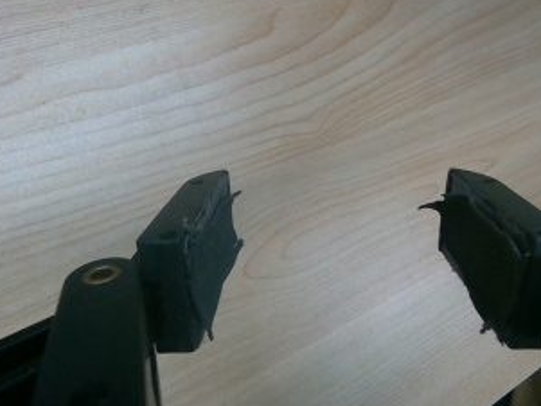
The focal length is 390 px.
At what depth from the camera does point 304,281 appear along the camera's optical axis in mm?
200

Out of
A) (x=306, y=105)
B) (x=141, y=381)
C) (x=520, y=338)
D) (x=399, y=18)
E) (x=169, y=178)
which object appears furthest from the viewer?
(x=399, y=18)

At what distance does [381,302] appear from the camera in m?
0.206

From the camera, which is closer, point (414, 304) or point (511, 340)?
point (511, 340)

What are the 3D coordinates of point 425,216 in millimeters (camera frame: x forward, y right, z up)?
(219, 91, -8)

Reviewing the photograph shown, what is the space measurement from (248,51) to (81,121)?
0.303ft

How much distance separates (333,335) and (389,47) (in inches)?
6.82

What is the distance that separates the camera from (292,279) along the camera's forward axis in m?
0.199

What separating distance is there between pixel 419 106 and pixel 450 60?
0.043 meters

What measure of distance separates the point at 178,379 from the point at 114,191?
9.2 cm

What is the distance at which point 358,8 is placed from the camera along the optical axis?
0.770ft

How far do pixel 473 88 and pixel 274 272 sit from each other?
6.93 inches

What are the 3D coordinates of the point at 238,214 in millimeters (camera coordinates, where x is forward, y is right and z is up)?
(200, -16, -6)

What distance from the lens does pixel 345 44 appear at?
22.8 centimetres

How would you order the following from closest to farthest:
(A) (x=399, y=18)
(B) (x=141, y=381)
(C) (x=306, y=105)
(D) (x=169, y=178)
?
(B) (x=141, y=381) → (D) (x=169, y=178) → (C) (x=306, y=105) → (A) (x=399, y=18)

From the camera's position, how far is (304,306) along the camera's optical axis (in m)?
0.198

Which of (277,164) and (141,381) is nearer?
(141,381)

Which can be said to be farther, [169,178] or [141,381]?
[169,178]

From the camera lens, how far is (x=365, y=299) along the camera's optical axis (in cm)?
20.5

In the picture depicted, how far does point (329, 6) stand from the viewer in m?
0.231

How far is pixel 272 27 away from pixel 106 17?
0.085m

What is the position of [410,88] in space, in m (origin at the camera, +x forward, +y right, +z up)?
(0.232, 0.087, 0.070)

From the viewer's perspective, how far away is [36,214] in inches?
7.21
